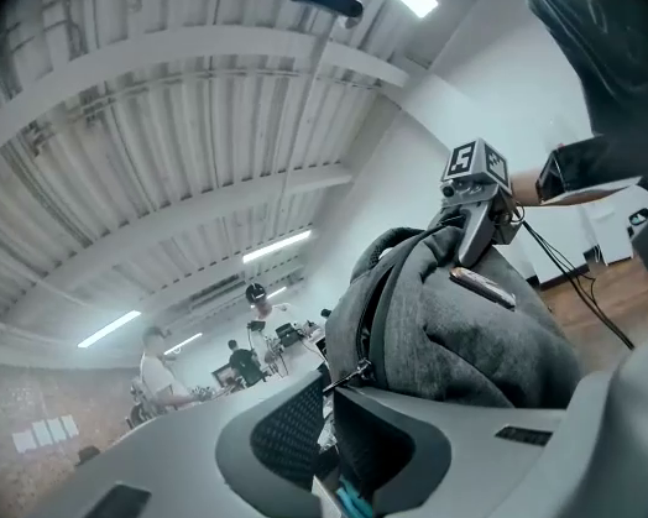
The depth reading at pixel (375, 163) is 8.6 feet.
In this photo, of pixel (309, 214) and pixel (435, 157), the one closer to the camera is pixel (435, 157).
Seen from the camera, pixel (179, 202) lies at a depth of 5.7 feet.
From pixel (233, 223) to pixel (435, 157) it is 9.5 feet.
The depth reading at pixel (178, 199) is 5.7 feet.
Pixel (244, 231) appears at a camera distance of 10.0 feet.
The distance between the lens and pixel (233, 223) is 8.8 feet.
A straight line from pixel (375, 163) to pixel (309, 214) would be 5.6 feet long.
